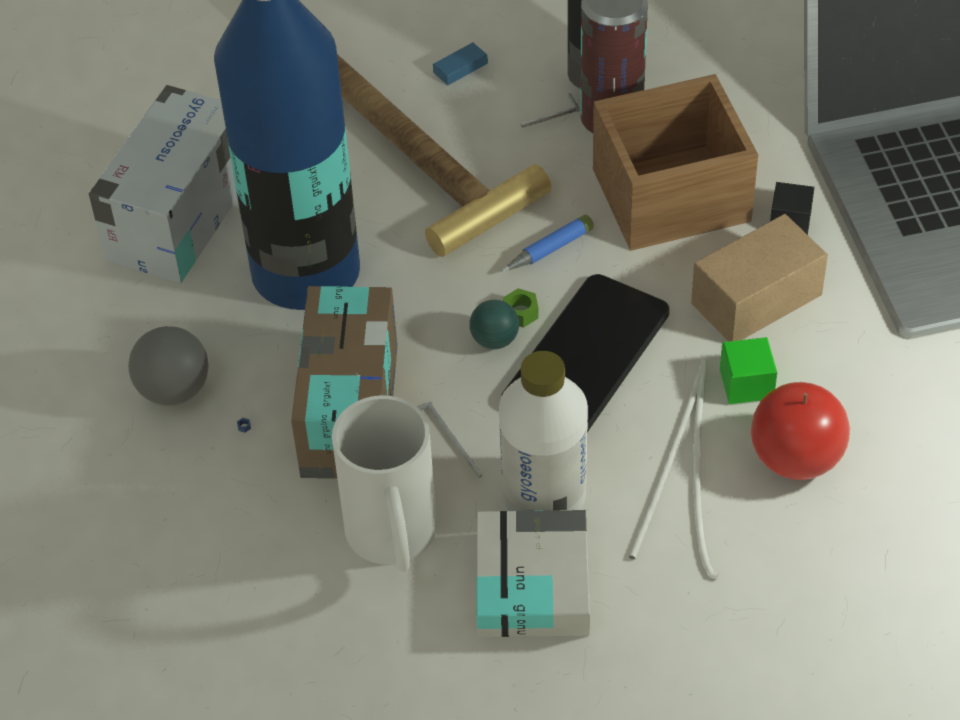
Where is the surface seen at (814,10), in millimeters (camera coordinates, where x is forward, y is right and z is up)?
(1704, 268, 280)

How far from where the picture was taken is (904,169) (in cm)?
173.9

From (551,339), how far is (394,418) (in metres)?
0.195

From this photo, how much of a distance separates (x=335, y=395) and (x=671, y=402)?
26.1 centimetres

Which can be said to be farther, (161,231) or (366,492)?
(161,231)

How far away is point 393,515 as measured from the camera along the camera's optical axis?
4.726 ft

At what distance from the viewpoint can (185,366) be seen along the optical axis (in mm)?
1584

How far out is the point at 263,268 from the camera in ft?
5.434

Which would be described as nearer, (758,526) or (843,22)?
(758,526)

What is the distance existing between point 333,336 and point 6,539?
280 mm

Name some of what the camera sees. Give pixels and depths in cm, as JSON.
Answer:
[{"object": "hammer", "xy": [443, 169], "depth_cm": 173.9}, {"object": "block", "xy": [460, 63], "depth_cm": 183.5}]

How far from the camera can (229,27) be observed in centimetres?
150.6

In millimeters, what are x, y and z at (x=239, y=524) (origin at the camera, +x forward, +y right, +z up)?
(1552, -175, -120)

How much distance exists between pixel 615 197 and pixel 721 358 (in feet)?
0.589

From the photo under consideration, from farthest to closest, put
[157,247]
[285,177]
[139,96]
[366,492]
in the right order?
[139,96], [157,247], [285,177], [366,492]

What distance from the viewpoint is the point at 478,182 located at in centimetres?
172.9

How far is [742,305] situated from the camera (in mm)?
1612

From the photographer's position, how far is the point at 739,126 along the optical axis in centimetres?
168.5
